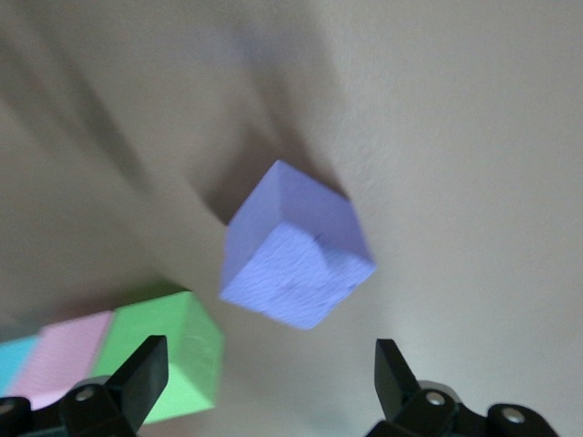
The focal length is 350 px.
Input: Pushing the blue block at (15, 350) from its right side in the image, would it travel toward the edge or the middle of the photo?
Output: the edge
Input: Assuming they are the same real size, which would fill more of this camera's frame, the blue block at (15, 350) or the purple-blue block at (298, 255)?
Output: the purple-blue block
Input: Measuring the blue block at (15, 350)'s sideways offset from the gripper along the camera's right-to-left axis, is it negative or positive?
Output: positive
Input: Suppose the image is mirrored top-to-bottom; is the purple-blue block at (298, 255) then positioned lower in it than the blue block at (15, 350)?
Output: yes
